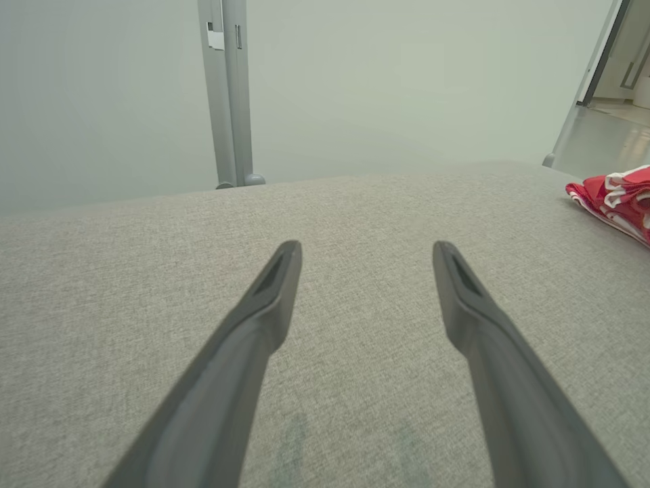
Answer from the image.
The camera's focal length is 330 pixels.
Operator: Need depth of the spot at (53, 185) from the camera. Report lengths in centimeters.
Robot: about 54.8 centimeters
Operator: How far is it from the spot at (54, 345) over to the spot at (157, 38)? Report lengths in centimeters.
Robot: about 49.0 centimeters
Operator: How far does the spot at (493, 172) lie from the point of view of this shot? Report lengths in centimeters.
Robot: about 45.7 centimeters
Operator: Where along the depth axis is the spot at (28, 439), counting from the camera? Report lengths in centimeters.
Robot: about 13.9 centimeters
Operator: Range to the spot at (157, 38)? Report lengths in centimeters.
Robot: about 49.4 centimeters
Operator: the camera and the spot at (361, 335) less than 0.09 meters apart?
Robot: no
